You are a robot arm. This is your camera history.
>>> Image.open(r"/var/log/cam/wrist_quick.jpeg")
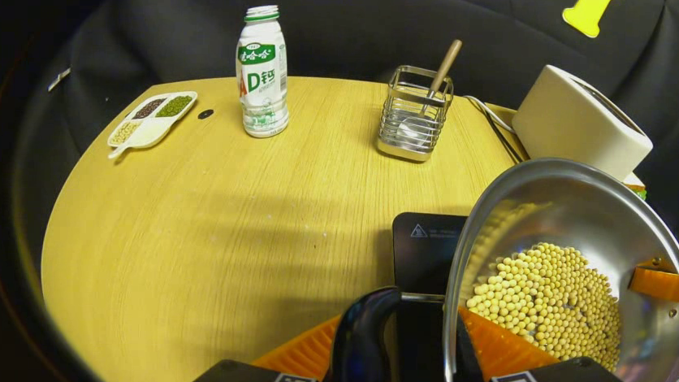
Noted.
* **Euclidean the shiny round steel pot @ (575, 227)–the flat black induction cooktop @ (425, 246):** 0.142 meters
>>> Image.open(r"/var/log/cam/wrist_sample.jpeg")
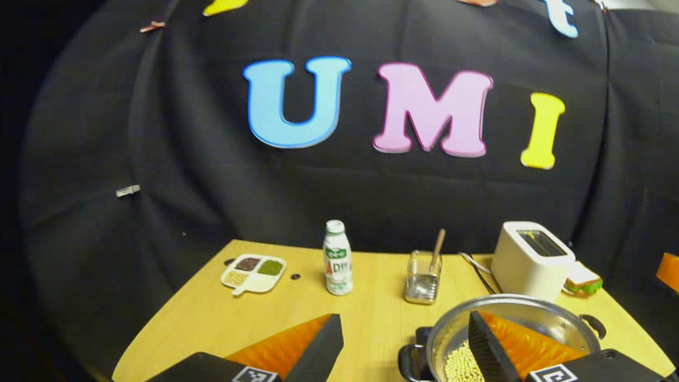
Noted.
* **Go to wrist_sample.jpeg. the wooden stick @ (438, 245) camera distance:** 0.584 meters
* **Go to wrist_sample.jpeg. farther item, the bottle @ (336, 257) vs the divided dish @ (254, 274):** the divided dish
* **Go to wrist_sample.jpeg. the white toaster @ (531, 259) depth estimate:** 0.414 meters
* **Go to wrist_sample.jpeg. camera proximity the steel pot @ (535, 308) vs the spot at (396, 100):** the steel pot @ (535, 308)
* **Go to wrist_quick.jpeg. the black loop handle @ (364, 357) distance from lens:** 0.082 meters
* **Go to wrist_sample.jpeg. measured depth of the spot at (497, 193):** 0.815 meters
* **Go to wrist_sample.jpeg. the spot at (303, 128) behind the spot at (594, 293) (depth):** 0.435 meters
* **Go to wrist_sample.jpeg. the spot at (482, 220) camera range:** 0.844 meters
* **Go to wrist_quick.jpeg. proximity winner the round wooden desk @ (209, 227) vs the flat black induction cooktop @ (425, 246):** the flat black induction cooktop
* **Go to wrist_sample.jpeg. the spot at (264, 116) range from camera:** 0.814 meters
